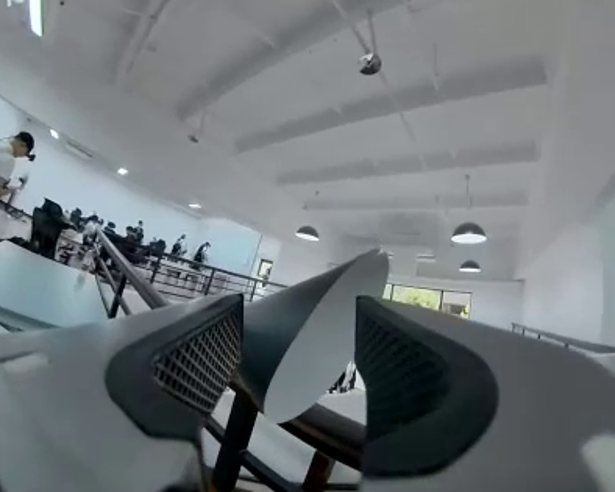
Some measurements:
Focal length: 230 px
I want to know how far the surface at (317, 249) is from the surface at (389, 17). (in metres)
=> The distance from the surface at (317, 249) to the surface at (389, 17) is 5.867 m.
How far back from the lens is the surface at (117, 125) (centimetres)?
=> The z-distance from the camera to the surface at (117, 125) is 330.3 cm.
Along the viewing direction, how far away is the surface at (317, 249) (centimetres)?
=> The estimated depth of the surface at (317, 249) from the camera is 696.1 cm.
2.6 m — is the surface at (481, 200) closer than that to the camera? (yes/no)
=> no
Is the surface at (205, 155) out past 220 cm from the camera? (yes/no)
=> yes
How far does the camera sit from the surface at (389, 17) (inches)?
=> The camera is separated from the surface at (389, 17) by 63.2 in.
